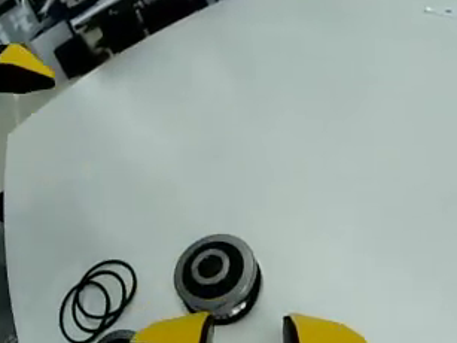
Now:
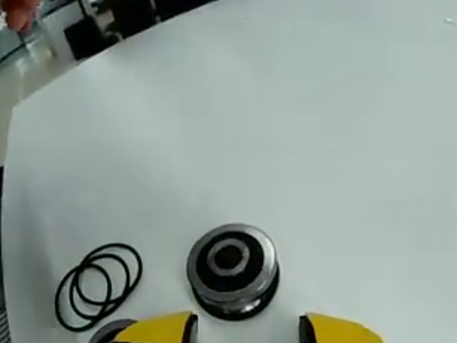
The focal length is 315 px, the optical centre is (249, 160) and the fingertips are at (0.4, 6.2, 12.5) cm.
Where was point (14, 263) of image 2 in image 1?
[20, 286]
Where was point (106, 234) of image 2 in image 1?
[103, 252]
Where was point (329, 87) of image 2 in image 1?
[308, 90]
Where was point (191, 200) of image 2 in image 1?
[178, 212]
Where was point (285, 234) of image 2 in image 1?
[266, 240]
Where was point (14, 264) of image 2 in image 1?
[20, 287]
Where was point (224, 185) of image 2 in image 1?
[209, 194]
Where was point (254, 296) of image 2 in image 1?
[238, 300]
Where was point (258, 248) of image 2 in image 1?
[238, 256]
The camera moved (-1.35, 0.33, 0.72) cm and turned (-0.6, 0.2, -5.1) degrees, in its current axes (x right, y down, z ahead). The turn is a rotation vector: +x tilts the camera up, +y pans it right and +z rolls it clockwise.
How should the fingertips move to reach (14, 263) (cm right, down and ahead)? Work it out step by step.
Same point in image 1: (20, 286)
Lens distortion: too large to triangulate
Depth: about 17.8 cm
Right of the camera: about -17.6 cm
Down from the camera: about 7.7 cm
Offset = (right, down, depth) - fingertips = (-17.6, 7.7, 17.8) - (0.4, 6.2, 12.5) = (-18.0, 1.5, 5.3) cm
Between the fingers? no
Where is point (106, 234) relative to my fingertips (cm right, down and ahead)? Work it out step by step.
Same point in image 1: (103, 252)
Lens distortion: too large to triangulate
Depth: about 18.6 cm
Right of the camera: about -9.3 cm
Down from the camera: about 4.8 cm
Offset = (right, down, depth) - fingertips = (-9.3, 4.8, 18.6) - (0.4, 6.2, 12.5) = (-9.7, -1.4, 6.1) cm
Between the fingers? no
